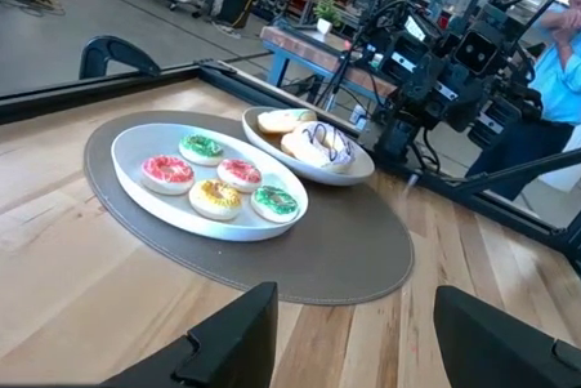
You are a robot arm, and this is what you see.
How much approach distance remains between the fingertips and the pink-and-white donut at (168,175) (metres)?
0.293 m from the fingertips.
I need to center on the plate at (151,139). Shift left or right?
Left for the plate at (151,139).
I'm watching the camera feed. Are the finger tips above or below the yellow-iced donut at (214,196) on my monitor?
In the camera image, the finger tips are below the yellow-iced donut at (214,196).
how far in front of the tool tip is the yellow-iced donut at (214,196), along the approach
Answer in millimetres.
Still 294 mm.
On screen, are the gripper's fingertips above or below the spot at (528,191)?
In the 2D image, the gripper's fingertips are below the spot at (528,191).
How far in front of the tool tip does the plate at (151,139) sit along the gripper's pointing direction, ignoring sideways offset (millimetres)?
361 mm along the approach axis.
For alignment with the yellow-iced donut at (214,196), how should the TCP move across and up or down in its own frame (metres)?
Aligning the claw with the yellow-iced donut at (214,196) in gripper coordinates takes 0.120 m to the left and 0.048 m down.
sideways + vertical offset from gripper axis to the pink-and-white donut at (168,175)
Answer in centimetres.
It's 16.3 cm to the left and 2.8 cm down in the gripper's frame.
